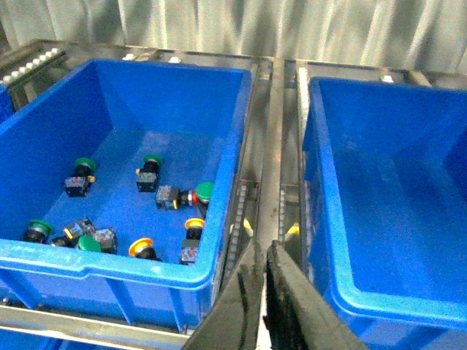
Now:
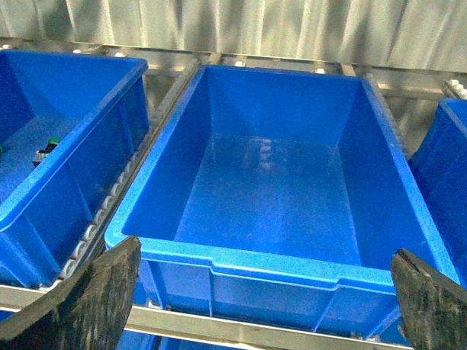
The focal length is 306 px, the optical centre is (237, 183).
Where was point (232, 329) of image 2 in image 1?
hidden
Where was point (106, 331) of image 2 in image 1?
on the gripper
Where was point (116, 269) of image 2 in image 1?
on the gripper
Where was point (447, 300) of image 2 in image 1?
on the gripper
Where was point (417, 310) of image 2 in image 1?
on the gripper
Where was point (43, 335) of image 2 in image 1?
on the gripper
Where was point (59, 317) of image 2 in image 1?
on the gripper
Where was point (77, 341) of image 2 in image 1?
on the gripper
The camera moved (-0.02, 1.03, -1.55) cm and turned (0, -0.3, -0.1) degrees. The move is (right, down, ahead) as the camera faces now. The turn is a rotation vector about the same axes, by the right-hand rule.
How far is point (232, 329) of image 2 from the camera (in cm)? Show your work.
Same point in image 1: hidden, so can't triangulate
Depth ≈ 39.2 cm
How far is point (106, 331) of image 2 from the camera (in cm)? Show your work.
Same point in image 1: it moves with the camera, so can't triangulate
Depth ≈ 7.9 cm
